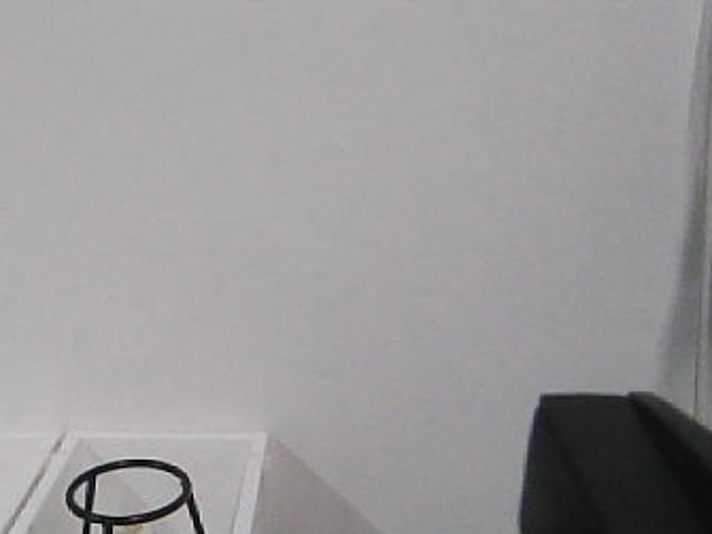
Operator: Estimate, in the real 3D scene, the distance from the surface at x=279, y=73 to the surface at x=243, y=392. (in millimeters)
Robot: 245 millimeters
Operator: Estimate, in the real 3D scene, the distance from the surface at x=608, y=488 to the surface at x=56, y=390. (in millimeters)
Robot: 757 millimeters
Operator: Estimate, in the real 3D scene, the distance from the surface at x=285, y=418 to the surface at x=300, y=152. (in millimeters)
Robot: 207 millimeters
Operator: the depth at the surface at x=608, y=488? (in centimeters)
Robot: 10.0 centimeters
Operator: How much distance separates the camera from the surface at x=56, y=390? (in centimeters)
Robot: 80.8 centimeters
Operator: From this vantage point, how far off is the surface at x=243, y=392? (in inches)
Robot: 31.9 inches
